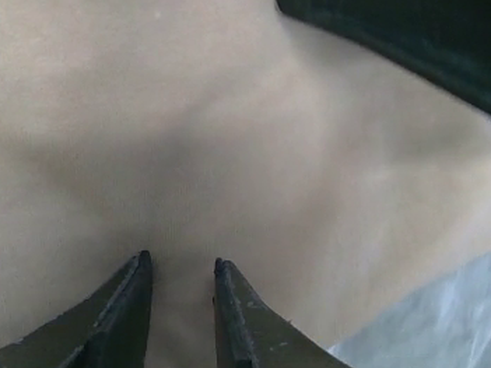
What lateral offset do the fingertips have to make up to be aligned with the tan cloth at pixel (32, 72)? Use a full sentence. Lining my fingers up with the tan cloth at pixel (32, 72) takes a sideways move of 3.4 centimeters to the left.
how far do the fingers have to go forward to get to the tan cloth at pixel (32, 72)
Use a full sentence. In the pointing direction, the distance still to close between the jaws and the tan cloth at pixel (32, 72) is 2.5 centimeters.
